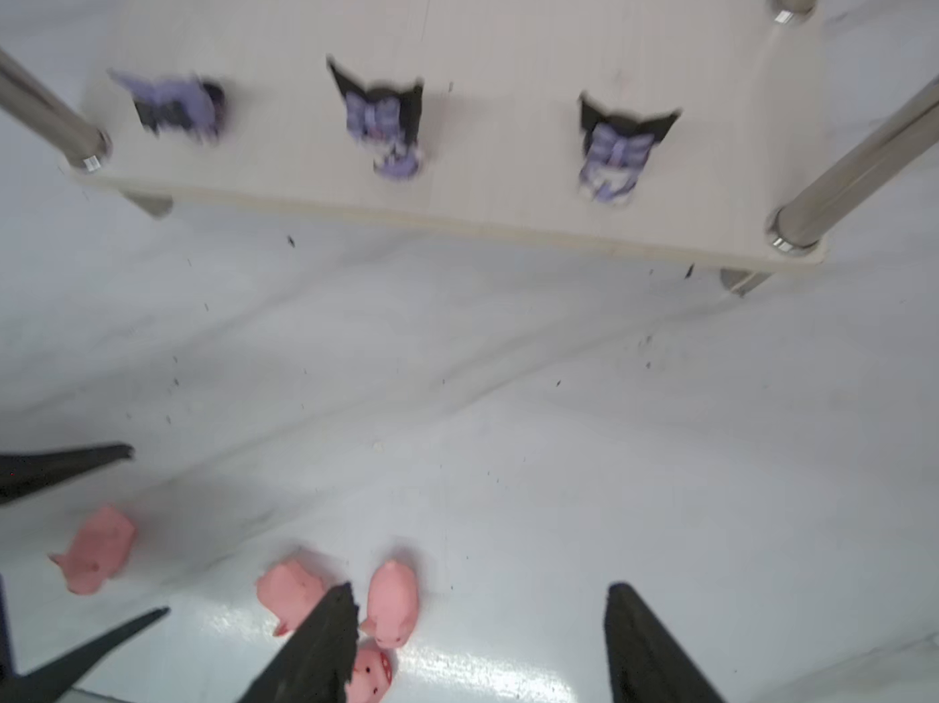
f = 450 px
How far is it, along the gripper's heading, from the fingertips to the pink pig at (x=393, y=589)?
122 mm more.
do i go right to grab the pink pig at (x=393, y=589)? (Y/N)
N
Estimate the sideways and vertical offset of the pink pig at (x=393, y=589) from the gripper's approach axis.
It's 49 mm to the left and 156 mm down in the gripper's frame.
